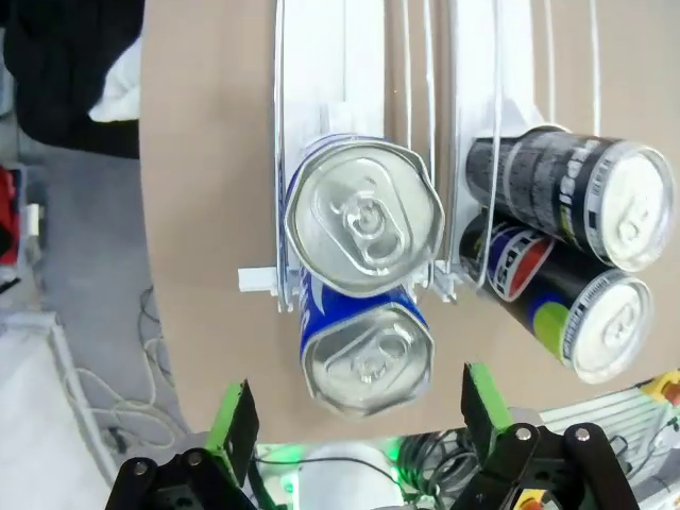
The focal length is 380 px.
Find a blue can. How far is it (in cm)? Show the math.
Position in the image: (367, 347)
Endpoints: (301, 342), (432, 342)
Span in pixels = 432 - 301 = 131 px
Real span: about 4.9 cm
Distance = focal length * real span / span in pixels = 380 * 4.9 / 131 = 14.2 cm
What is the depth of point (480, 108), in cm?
24.4
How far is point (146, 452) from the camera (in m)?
1.382
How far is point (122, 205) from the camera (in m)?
1.057
